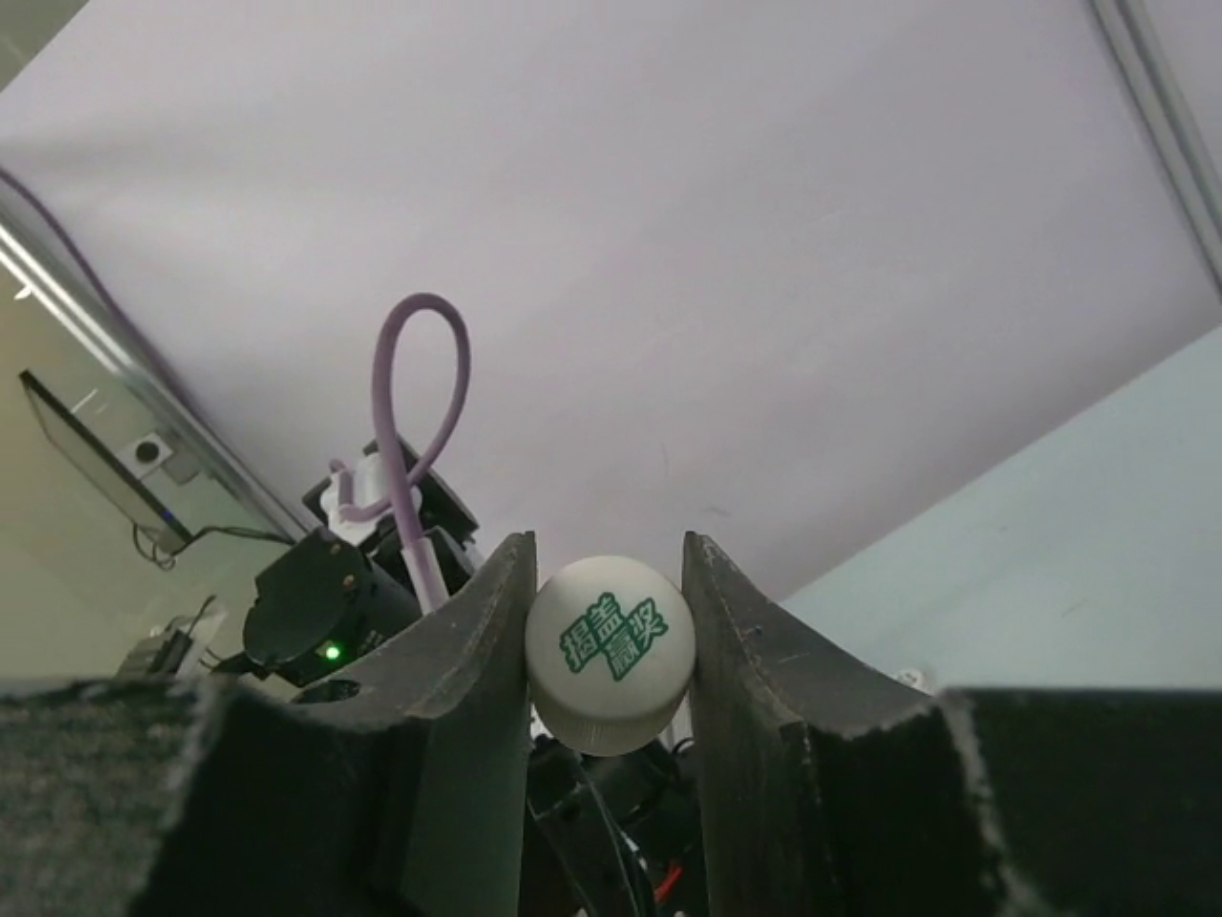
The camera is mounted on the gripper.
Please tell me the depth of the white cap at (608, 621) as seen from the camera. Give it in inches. 4.8
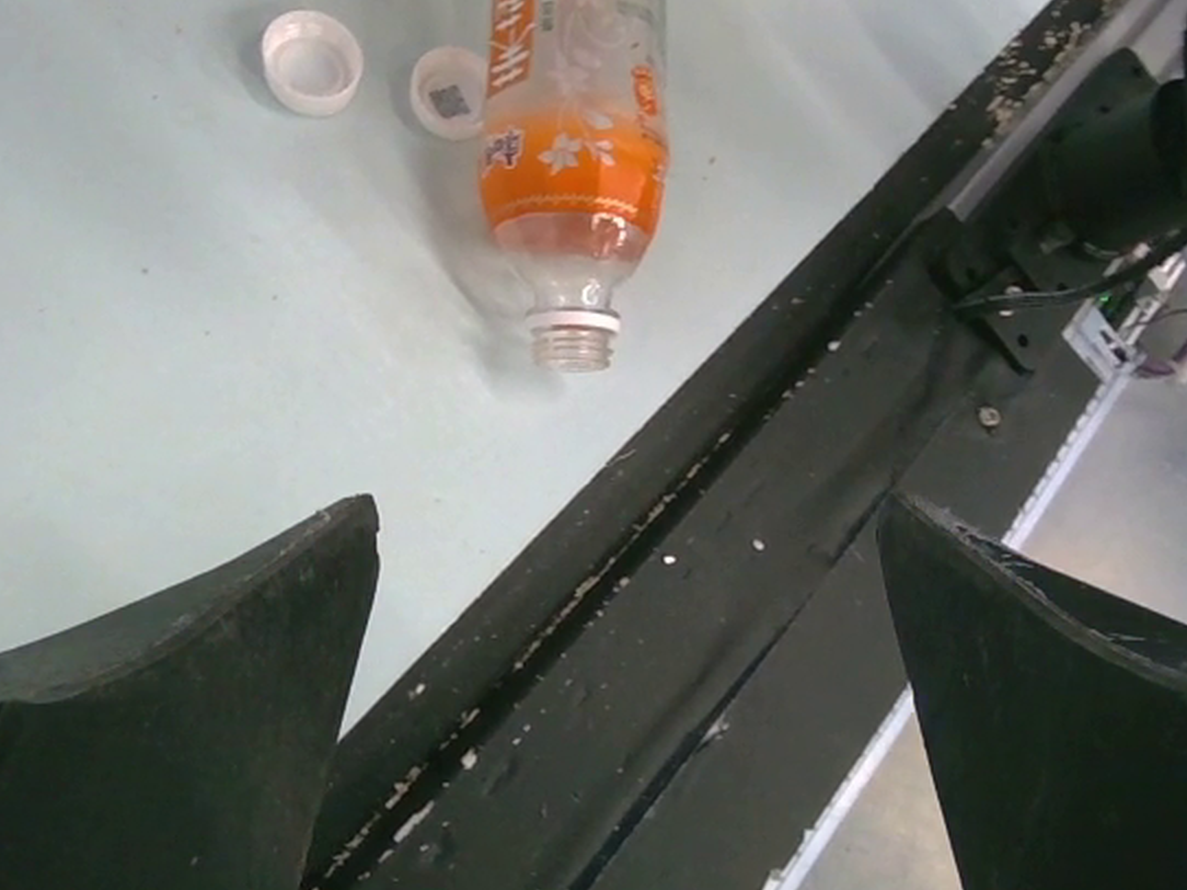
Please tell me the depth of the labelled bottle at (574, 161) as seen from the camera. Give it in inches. 10.2
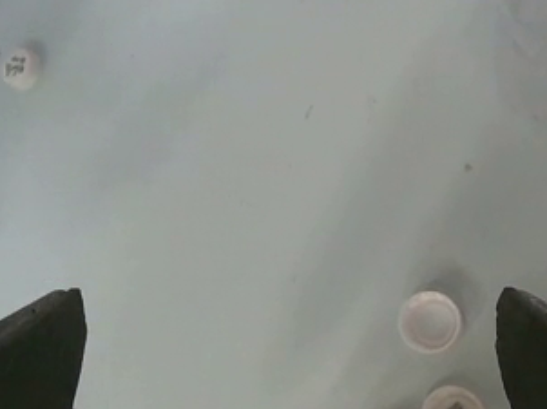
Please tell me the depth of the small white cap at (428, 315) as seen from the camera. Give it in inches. 14.4
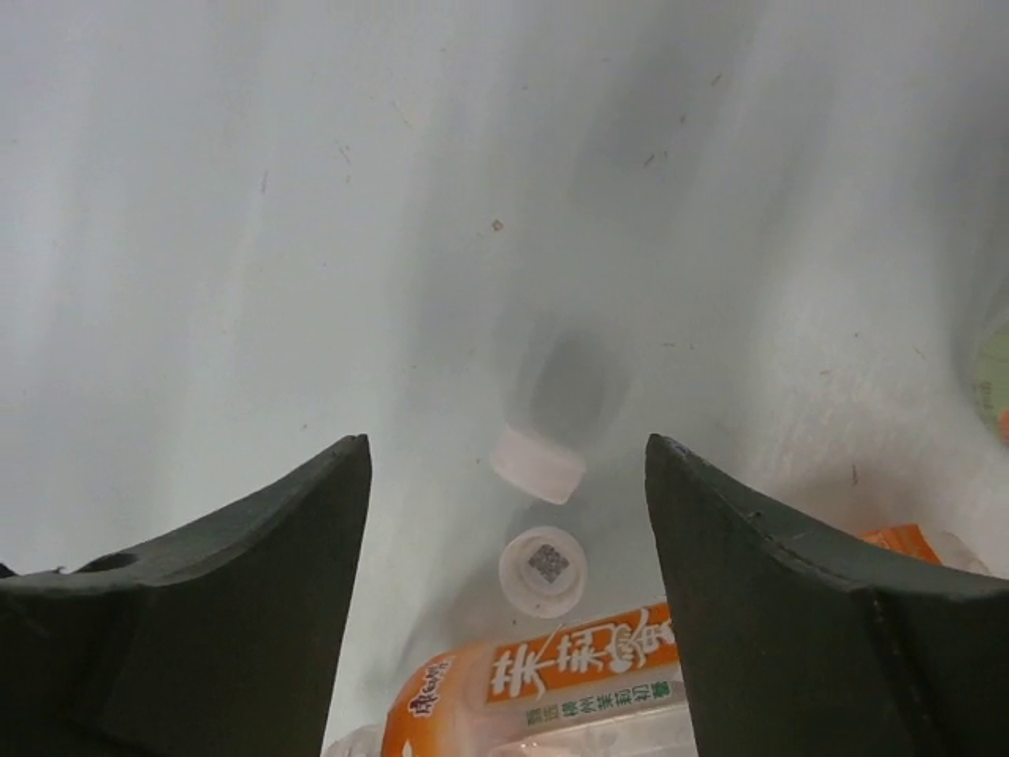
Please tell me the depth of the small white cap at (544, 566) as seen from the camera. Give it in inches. 8.8
